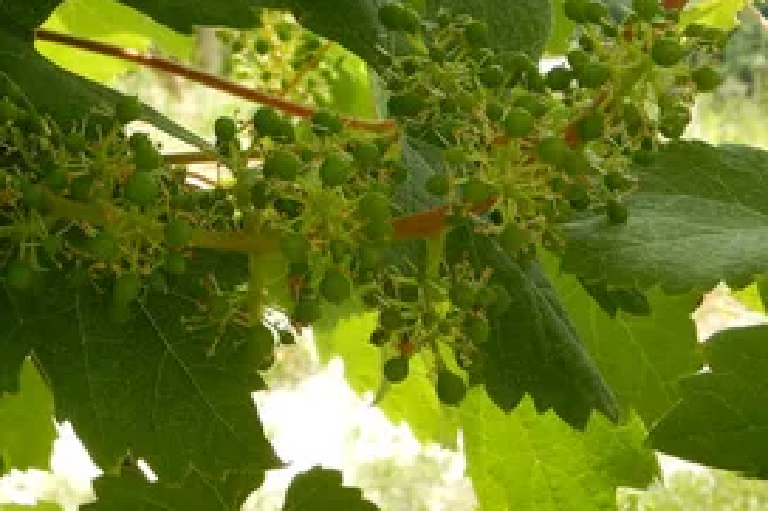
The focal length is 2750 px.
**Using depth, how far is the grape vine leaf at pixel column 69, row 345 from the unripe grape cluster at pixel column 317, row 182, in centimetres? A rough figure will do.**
8

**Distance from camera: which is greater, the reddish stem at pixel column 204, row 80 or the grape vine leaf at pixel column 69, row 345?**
reddish stem

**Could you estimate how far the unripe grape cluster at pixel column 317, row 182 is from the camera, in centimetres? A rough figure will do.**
55

